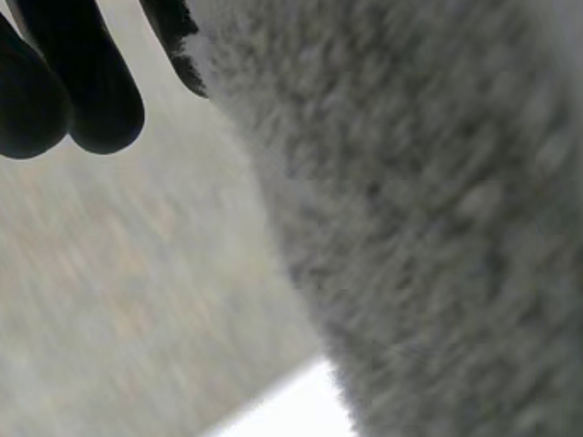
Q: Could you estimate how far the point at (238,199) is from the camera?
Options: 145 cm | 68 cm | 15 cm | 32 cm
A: 68 cm
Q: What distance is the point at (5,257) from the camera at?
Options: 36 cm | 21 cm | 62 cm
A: 62 cm
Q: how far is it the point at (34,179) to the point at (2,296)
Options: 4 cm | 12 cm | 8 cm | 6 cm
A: 12 cm
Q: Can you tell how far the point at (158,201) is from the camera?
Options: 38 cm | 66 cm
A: 66 cm
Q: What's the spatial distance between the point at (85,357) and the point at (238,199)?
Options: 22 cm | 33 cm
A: 22 cm
